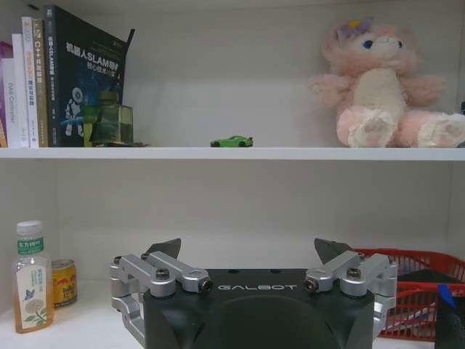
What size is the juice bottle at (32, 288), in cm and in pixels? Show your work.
Real size ~ 20.8 cm
Endpoints: (29, 221), (35, 330)
Size in the image = sqrt((35 - 29)**2 + (330 - 221)**2) = 109 px
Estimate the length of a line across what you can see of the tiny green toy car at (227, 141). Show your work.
Real size ~ 7.9 cm
Endpoints: (211, 141), (253, 141)
Size in the image = 253 - 211 = 42 px
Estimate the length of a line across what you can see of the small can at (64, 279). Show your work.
Real size ~ 9.6 cm
Endpoints: (64, 260), (65, 305)
Size in the image = sqrt((65 - 64)**2 + (305 - 260)**2) = 45 px
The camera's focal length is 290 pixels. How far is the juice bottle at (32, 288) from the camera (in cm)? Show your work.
Distance from the camera = focal length * real size / size in the image = 290 * 20.8 / 109 = 55.3 cm
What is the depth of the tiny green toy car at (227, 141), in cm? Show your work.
Distance from the camera = focal length * real size / size in the image = 290 * 7.9 / 42 = 54.5 cm
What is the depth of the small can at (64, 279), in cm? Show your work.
Distance from the camera = focal length * real size / size in the image = 290 * 9.6 / 45 = 61.9 cm
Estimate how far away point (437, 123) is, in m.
0.447
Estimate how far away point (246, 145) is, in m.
0.535
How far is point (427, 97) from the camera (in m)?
0.532
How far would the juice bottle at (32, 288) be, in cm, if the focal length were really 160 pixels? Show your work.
Distance from the camera = focal length * real size / size in the image = 160 * 20.8 / 109 = 30.5 cm
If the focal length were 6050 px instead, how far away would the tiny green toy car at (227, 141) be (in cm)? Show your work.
Distance from the camera = focal length * real size / size in the image = 6050 * 7.9 / 42 = 1138.0 cm
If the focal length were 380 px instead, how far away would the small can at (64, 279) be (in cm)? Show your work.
Distance from the camera = focal length * real size / size in the image = 380 * 9.6 / 45 = 81.1 cm
